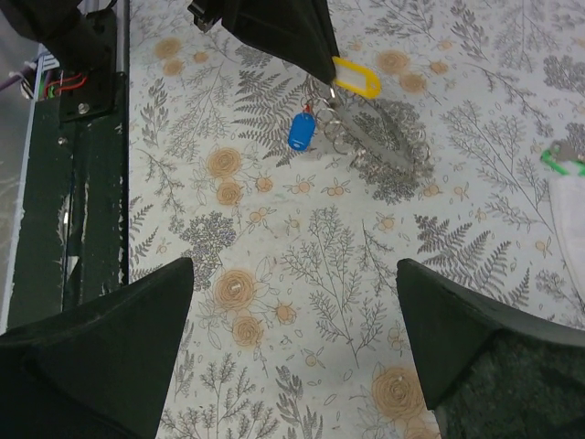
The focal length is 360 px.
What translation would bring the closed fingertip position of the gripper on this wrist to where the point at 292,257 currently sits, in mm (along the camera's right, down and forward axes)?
(-2, 15, 203)

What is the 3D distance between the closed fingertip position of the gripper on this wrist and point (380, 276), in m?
0.20

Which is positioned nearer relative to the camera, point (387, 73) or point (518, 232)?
point (518, 232)

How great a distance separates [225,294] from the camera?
0.35 m

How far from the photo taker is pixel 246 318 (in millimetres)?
335

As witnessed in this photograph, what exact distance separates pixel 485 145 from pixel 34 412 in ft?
1.36

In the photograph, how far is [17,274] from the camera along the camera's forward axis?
1.237ft

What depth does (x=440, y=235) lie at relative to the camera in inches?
13.51

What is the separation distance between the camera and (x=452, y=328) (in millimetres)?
97

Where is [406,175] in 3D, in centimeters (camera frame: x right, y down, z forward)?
(11.5, -5.0, 37.2)

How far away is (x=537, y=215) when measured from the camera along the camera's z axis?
33.9 cm

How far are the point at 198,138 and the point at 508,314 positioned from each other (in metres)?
0.39

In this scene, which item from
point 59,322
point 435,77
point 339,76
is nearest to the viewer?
point 59,322

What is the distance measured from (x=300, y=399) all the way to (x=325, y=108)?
0.31 metres

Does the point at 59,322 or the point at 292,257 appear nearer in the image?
the point at 59,322

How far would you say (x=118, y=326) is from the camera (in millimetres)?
88

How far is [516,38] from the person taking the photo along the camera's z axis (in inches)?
16.74

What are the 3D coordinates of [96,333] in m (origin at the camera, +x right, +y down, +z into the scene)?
(-0.044, 0.024, 0.078)

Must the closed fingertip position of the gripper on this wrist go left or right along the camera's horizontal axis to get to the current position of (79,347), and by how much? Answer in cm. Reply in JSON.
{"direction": "left", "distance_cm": 4.4}

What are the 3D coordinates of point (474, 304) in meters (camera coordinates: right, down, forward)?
(0.048, 0.021, 0.095)

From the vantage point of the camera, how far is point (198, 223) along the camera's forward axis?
1.245 ft

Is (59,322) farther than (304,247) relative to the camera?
No

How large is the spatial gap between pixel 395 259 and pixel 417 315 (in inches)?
8.68

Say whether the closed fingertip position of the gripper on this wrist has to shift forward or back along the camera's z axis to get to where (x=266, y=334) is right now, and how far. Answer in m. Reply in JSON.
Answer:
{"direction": "forward", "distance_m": 0.178}

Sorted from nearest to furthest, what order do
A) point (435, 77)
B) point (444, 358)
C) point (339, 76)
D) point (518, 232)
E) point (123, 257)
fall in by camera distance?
point (444, 358) < point (339, 76) < point (518, 232) < point (123, 257) < point (435, 77)

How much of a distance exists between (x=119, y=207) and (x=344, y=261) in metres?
0.26

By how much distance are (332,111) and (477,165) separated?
166 millimetres
